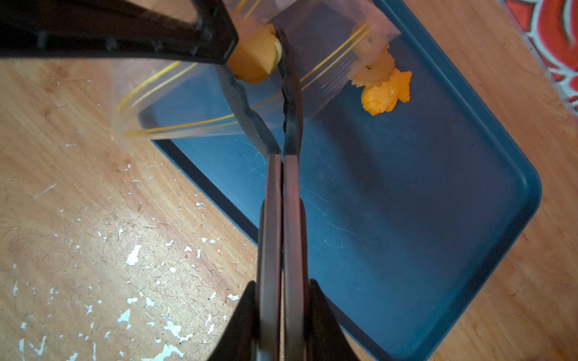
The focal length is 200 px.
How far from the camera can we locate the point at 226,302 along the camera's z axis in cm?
20.3

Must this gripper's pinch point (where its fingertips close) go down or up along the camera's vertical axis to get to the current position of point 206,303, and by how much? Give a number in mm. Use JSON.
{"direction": "down", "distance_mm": 67}

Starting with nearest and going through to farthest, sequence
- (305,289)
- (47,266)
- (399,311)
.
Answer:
(305,289) → (47,266) → (399,311)

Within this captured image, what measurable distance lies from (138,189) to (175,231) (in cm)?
5.0

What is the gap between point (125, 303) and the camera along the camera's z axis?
190mm

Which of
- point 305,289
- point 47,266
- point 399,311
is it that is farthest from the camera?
point 399,311

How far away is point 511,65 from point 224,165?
0.36 m

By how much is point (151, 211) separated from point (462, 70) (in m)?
0.37

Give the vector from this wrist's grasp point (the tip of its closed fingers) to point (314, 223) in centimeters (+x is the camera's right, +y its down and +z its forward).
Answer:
(3.2, -0.5, 11.4)

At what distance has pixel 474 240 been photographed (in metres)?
0.24

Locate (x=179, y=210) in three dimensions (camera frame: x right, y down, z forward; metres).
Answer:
(-0.100, 0.031, 0.197)

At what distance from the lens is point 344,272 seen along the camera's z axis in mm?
214

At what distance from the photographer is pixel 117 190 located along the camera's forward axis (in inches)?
7.44

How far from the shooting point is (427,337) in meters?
0.23

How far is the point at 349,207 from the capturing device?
8.43 inches

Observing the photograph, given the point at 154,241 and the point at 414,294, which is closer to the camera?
the point at 154,241

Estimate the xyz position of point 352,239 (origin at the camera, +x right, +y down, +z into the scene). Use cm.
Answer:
(7.4, 6.2, 21.5)

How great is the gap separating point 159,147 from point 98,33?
134mm

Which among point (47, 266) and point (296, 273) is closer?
point (296, 273)

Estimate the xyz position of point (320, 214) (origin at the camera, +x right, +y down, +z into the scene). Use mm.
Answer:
(39, 37, 210)

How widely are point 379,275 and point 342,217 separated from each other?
0.242 feet

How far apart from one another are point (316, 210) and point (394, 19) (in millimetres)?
211

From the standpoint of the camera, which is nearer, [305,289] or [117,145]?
[305,289]

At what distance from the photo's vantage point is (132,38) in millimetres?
67

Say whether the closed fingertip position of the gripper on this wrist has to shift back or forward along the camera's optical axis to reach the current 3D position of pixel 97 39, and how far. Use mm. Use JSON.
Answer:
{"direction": "back", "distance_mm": 32}

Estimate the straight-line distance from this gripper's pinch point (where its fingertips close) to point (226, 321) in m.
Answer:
0.15

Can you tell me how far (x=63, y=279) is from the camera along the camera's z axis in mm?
183
